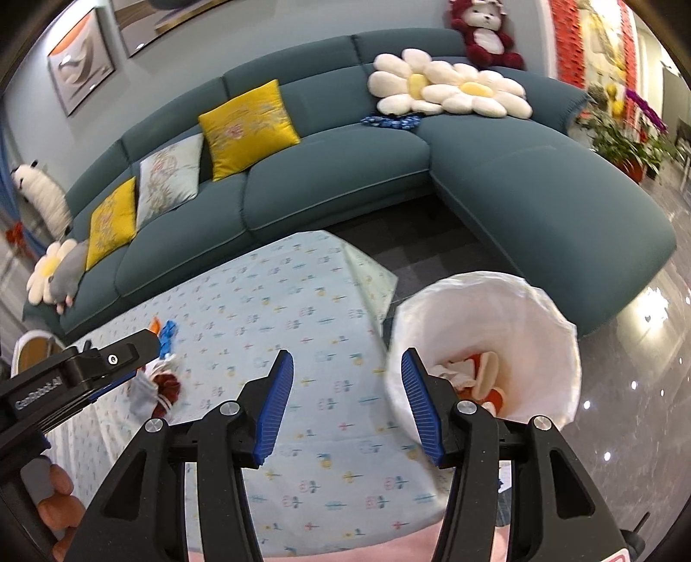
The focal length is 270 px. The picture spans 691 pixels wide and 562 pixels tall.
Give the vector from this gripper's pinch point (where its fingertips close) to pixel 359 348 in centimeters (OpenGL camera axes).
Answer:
(1.4, -3.9, -21.9)

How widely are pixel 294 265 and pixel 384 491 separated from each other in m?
0.391

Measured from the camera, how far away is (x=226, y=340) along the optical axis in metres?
0.410

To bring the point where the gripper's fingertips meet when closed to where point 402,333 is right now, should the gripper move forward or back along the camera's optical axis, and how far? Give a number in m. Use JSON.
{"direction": "forward", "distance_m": 0.175}

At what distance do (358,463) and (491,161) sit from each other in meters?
0.792

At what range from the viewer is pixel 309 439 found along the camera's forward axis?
0.929 feet

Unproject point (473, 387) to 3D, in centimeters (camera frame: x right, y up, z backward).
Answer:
(22.6, -17.4, -42.2)

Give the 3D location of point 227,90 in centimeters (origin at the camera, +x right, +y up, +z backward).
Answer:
(-62.8, 104.8, -100.5)

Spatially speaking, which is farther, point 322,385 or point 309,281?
point 309,281

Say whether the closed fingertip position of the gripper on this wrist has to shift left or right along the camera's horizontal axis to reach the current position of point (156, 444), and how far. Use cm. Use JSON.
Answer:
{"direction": "left", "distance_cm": 5.9}

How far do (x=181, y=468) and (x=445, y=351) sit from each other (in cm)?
46.0

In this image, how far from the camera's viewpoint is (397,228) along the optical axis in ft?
3.760

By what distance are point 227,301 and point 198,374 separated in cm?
15.0

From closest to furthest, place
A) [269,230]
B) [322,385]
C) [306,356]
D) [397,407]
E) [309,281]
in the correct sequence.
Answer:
1. [397,407]
2. [322,385]
3. [306,356]
4. [309,281]
5. [269,230]

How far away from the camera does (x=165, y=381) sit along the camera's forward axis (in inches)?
13.86

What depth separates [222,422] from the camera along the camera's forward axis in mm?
69

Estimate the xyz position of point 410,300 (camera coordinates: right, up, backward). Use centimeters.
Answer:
(8.1, -1.2, -33.7)

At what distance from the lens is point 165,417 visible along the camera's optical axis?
0.334 metres

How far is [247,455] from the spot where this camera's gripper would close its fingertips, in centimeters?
7.3

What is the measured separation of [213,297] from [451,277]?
432 millimetres

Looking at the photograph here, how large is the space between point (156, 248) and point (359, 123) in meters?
1.029

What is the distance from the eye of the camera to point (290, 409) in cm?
31.4

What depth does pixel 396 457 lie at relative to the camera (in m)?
0.249

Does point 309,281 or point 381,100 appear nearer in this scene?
point 309,281

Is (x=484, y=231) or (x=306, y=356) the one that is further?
(x=484, y=231)

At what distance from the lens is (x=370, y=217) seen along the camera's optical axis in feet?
4.034

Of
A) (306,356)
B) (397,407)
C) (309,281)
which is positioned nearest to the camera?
(397,407)
